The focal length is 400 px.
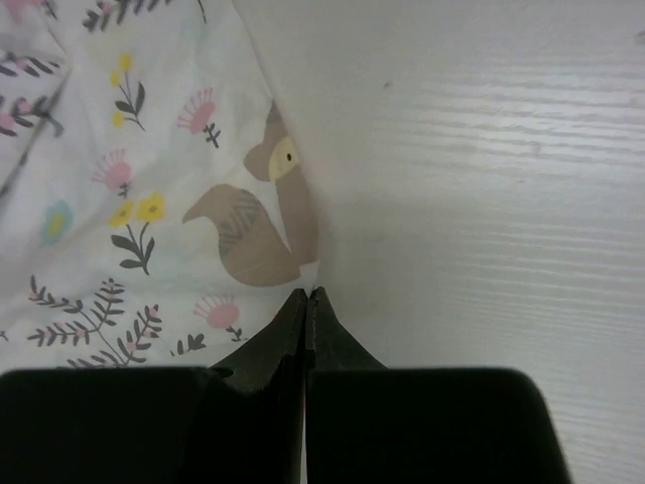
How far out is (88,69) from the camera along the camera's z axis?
196mm

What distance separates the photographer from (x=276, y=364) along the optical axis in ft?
0.256

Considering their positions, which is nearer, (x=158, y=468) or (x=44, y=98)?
(x=158, y=468)

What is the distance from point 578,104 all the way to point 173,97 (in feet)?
0.550

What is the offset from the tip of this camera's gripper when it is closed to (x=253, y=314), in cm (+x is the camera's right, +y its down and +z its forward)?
(-2.9, 1.4, 4.4)

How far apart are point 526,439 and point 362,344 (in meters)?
0.142

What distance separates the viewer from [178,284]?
0.201 m

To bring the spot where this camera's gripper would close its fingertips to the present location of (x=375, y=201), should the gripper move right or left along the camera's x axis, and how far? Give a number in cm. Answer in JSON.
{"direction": "right", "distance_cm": 2.6}

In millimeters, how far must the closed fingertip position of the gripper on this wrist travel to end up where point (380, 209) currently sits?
45

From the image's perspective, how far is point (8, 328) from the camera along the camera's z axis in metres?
0.229

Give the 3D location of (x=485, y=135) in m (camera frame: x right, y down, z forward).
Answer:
(0.059, -0.040, 0.146)

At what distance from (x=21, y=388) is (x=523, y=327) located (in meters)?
0.157

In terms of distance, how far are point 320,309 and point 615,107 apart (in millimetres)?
121

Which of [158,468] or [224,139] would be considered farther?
[224,139]

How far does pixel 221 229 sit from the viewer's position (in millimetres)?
190

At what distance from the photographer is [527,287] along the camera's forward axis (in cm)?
14.9

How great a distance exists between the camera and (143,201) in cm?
19.9

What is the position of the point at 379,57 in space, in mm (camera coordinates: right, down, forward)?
(21, -72, 153)

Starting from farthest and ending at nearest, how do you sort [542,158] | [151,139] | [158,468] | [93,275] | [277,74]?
[93,275], [151,139], [277,74], [542,158], [158,468]

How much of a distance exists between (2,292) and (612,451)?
30.8 centimetres

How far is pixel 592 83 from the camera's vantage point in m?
0.135

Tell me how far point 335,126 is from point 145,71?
0.100 m

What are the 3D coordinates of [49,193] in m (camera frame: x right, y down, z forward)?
(-0.151, -0.028, 0.216)

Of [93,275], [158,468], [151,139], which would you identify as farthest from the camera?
[93,275]

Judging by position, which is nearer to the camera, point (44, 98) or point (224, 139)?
point (224, 139)

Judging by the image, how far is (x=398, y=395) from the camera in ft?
0.105

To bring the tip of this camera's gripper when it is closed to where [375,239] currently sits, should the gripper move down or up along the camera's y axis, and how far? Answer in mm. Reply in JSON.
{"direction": "up", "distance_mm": 21}
